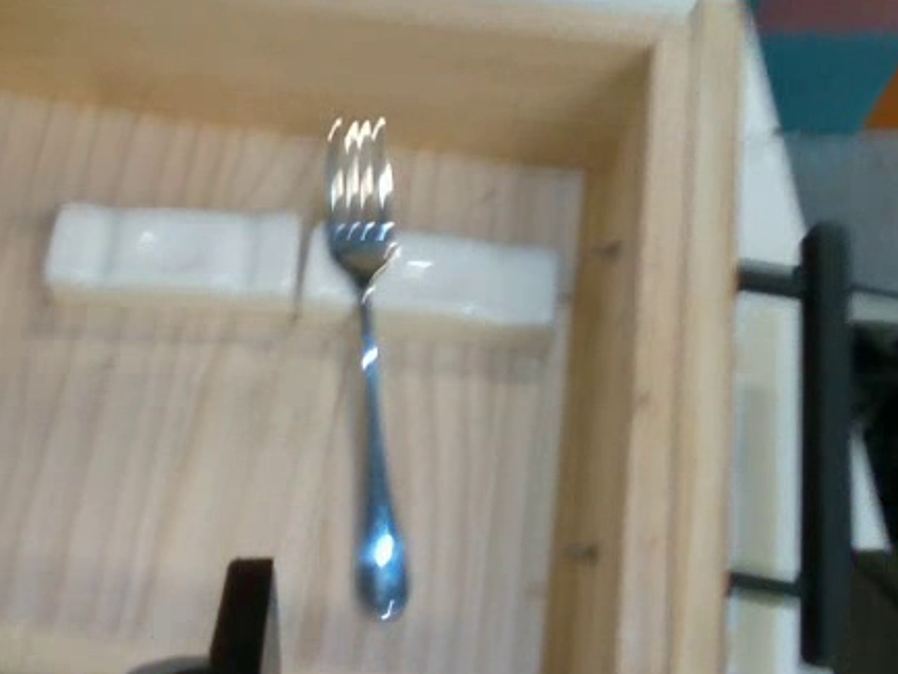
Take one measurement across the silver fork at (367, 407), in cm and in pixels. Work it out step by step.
Real size: about 20.5 cm
Endpoints: (356, 120), (375, 613)
Size in the image = sqrt((375 - 356)^2 + (613 - 120)^2) = 493 px
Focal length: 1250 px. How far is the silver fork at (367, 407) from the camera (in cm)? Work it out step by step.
Distance = focal length * real size / size in the image = 1250 * 20.5 / 493 = 52.0 cm
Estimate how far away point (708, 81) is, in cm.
46.5
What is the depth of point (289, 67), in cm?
52.6
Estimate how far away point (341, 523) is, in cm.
49.2
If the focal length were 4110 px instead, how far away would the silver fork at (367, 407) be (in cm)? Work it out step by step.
Distance = focal length * real size / size in the image = 4110 * 20.5 / 493 = 170.9 cm
